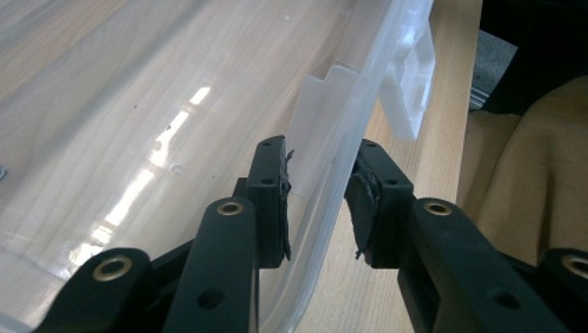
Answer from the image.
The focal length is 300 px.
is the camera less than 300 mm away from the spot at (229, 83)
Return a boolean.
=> True
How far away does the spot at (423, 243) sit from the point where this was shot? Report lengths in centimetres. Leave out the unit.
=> 6.6
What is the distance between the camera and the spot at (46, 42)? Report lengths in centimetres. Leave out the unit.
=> 19.9
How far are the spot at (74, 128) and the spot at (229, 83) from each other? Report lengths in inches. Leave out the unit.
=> 3.9
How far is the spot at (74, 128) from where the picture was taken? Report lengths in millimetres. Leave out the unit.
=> 175
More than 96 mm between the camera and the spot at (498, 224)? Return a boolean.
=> True
